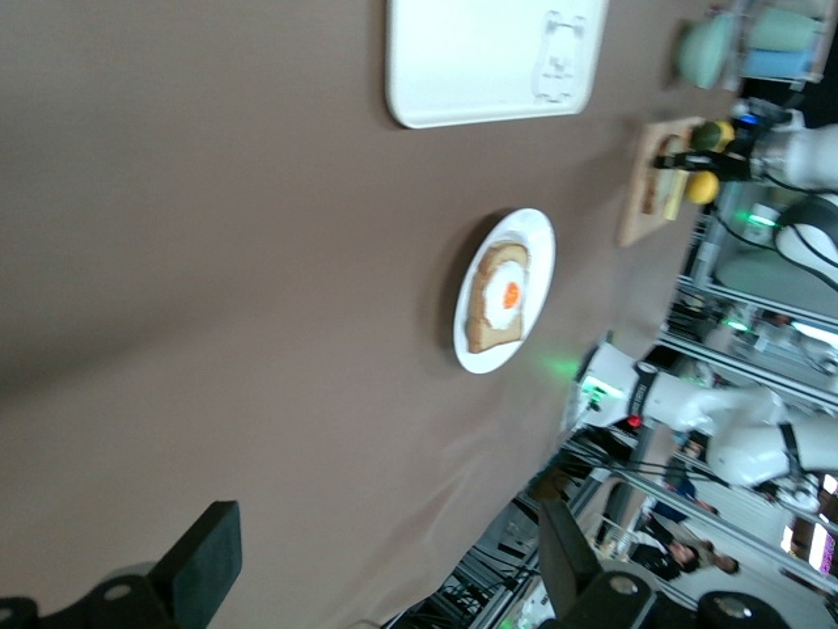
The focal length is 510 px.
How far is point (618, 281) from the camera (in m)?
1.129
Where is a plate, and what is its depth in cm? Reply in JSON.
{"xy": [528, 228], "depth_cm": 64.8}
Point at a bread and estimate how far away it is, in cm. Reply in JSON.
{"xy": [485, 337], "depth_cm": 63.8}
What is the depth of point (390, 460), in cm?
63.5
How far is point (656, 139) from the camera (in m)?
0.959
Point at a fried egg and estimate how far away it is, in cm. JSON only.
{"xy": [504, 287], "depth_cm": 64.2}
